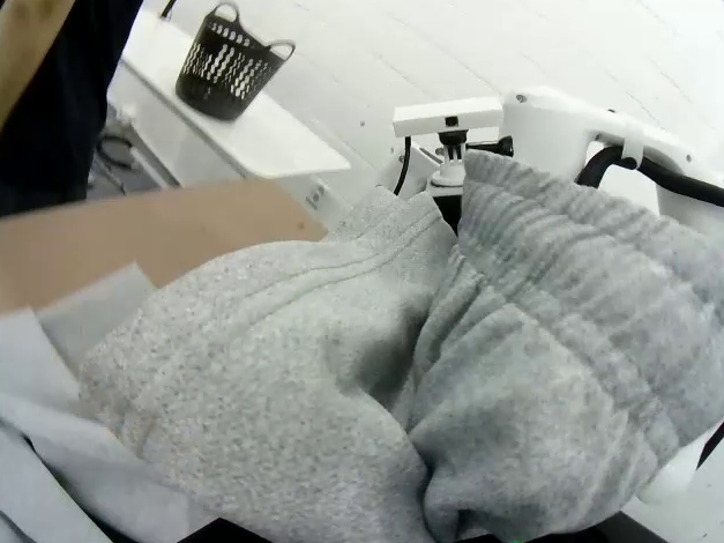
[request] What's the range from the camera to the black basket near column 233, row 60? In millimetres, please. Format: JSON
[reply] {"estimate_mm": 814}
[request] Ranking point column 143, row 99 and point column 649, row 104 by distance from the camera, which comes out farther? Format: JSON
[reply] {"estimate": "point column 143, row 99"}
[request] What distance is point column 88, row 309 from the camera at? In millimetres, please. Format: JSON
[reply] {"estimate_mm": 335}
[request] Say whether point column 171, row 175 is located less than 3000 mm from the camera that shot this. Format: JSON
[reply] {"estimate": true}
[request] Tell me which of point column 437, row 19 and point column 198, row 227 is more distant from the lens. Format: JSON
[reply] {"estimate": "point column 437, row 19"}
[request] Tell me how far it is between the black basket near column 233, row 60 and point column 437, row 19. In millimetres, please. Format: JSON
[reply] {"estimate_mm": 1121}
